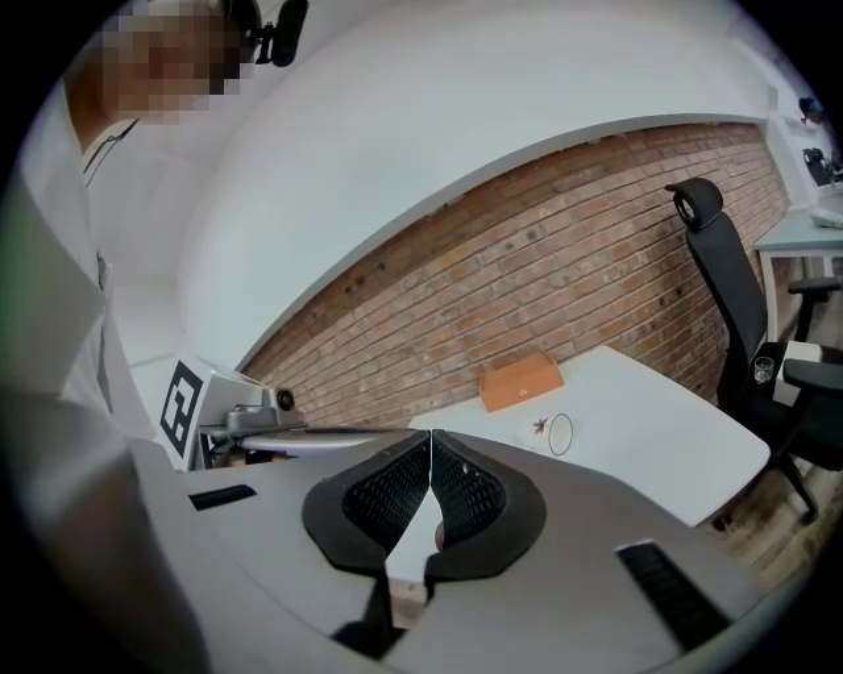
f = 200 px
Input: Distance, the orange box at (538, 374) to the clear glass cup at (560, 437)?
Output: 9.5 in
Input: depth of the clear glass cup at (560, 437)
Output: 12.1 in
